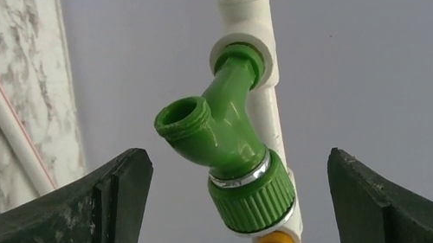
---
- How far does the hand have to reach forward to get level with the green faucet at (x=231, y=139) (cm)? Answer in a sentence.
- To be level with the green faucet at (x=231, y=139), the gripper must still advance 0.5 centimeters.
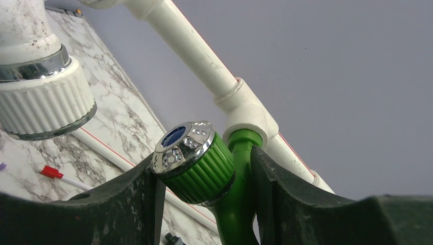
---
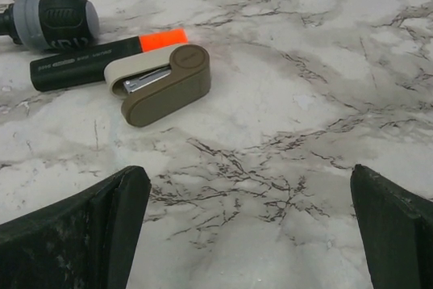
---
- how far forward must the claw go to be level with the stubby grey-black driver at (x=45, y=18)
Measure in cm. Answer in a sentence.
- The forward distance from the fingertips along the gripper's axis to the stubby grey-black driver at (x=45, y=18) is 11.8 centimeters.
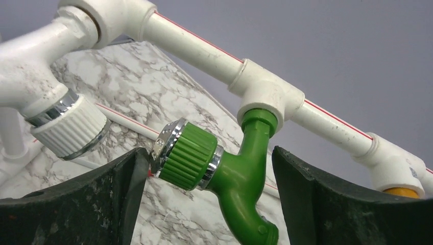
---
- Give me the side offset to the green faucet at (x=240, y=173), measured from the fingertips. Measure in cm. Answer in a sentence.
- Measured left/right from the fingertips, the green faucet at (x=240, y=173) sits 1.8 centimeters to the right.
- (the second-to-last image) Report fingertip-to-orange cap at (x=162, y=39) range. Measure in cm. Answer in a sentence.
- The gap between the jaw tips and the orange cap at (x=162, y=39) is about 14.0 centimeters.
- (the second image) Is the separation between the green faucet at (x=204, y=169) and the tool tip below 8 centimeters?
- yes
